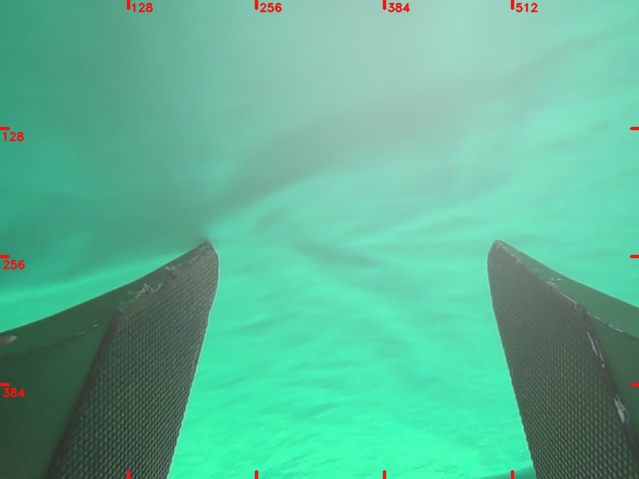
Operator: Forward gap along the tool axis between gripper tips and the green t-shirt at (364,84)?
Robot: 2.6 cm.
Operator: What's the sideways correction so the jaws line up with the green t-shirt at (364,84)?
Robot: Right: 0.4 cm.
